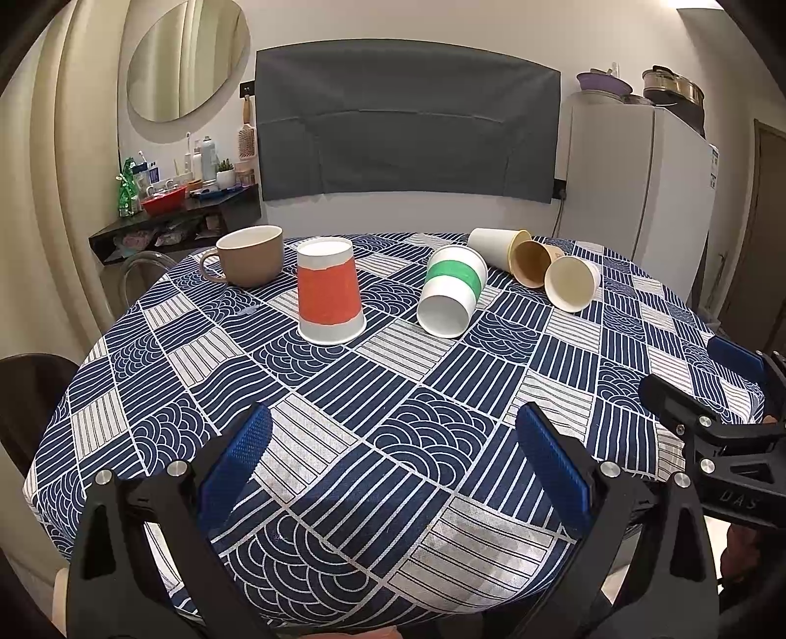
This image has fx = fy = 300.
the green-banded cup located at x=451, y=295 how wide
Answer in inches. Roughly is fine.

2

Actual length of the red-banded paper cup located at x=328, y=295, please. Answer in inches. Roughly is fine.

4

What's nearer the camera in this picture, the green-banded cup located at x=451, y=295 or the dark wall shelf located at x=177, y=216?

green-banded cup

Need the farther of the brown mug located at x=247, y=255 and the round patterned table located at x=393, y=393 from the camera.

brown mug

